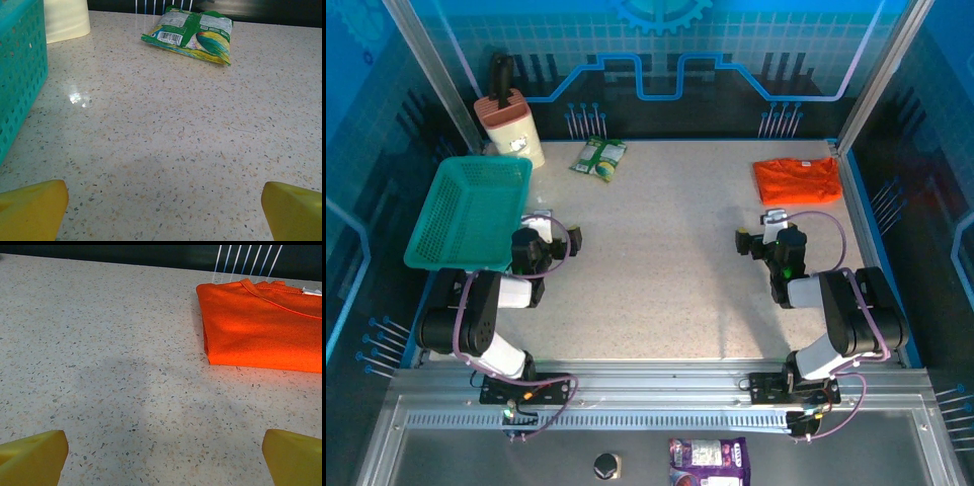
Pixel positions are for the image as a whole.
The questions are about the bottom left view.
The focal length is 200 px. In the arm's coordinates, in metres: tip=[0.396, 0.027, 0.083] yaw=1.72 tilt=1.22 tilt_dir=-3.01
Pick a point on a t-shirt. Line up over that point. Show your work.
T-shirt: pixel (261, 328)
Going straight down, the gripper lands at: (159, 480)
Offset right in the image ≈ 0.113 m
Offset up in the image ≈ 0.146 m
Image right, in the arm's axes = (cos(yaw), sin(yaw)) = (cos(1.72), sin(1.72)) = (-0.149, 0.989)
Image up, in the arm's axes = (-sin(yaw), cos(yaw)) = (-0.989, -0.149)
Move = offset right · image right + offset up · image up = 0.113 · (-0.149, 0.989) + 0.146 · (-0.989, -0.149) = (-0.161, 0.090) m
New position = tip + move = (0.396, 0.027) + (-0.161, 0.090) = (0.235, 0.117) m
Distance to move = √((-0.161)² + 0.090²) = 0.184 m
Lined up before moving (within 0.02 m)? 0.184 ≥ 0.02, so no
